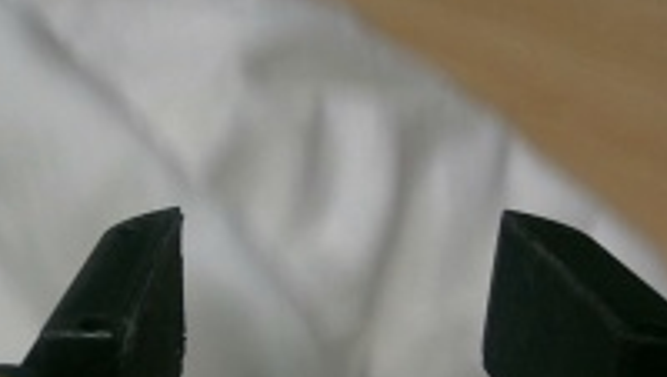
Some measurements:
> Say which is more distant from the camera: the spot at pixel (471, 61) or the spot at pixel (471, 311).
the spot at pixel (471, 61)
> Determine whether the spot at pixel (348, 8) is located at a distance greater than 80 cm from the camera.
no
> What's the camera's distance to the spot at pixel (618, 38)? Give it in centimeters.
39.1 cm
